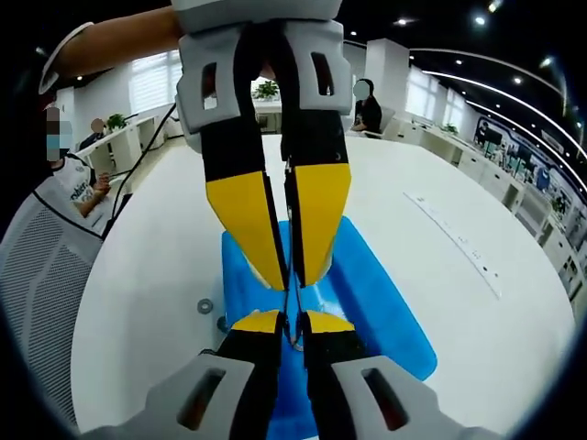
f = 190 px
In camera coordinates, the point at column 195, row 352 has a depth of 12.1 centimeters.
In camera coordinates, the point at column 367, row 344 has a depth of 13.8 centimeters.
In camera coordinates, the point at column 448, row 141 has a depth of 185.5 centimeters.
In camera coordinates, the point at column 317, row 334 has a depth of 7.9 centimeters.
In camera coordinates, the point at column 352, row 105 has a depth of 6.8 centimeters.
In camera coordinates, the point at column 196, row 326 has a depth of 14.0 centimeters.
